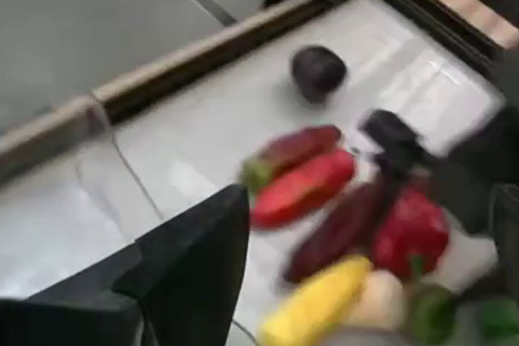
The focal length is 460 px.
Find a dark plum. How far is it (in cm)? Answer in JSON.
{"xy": [319, 71], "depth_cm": 50.5}
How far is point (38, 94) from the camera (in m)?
1.469
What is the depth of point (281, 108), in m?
0.527
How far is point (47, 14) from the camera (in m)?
1.672
